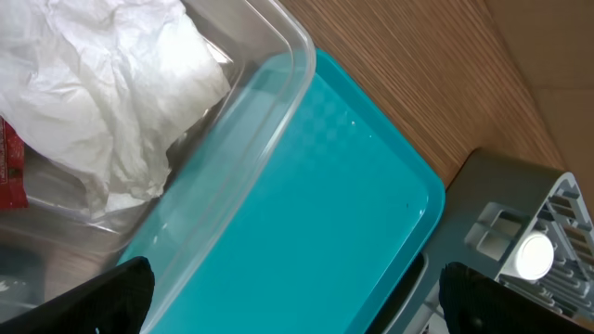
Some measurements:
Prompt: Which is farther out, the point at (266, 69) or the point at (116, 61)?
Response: the point at (266, 69)

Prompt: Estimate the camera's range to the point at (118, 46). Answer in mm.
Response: about 169 millimetres

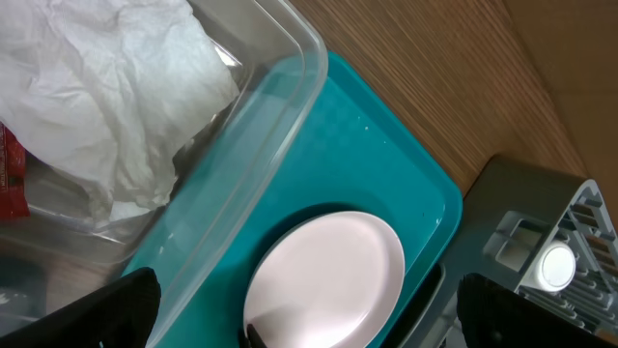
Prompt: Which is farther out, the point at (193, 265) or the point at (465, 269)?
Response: the point at (465, 269)

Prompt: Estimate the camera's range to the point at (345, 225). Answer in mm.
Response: about 314 millimetres

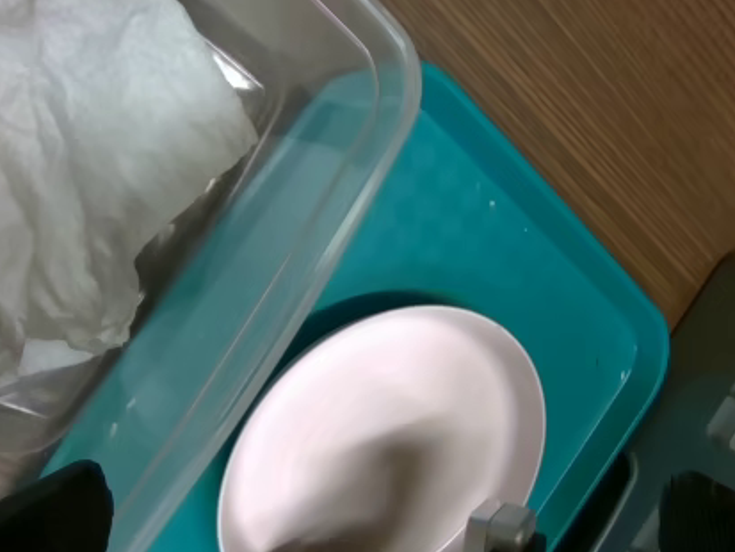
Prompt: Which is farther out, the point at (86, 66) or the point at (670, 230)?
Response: the point at (670, 230)

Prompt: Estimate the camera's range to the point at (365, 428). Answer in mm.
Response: about 299 millimetres

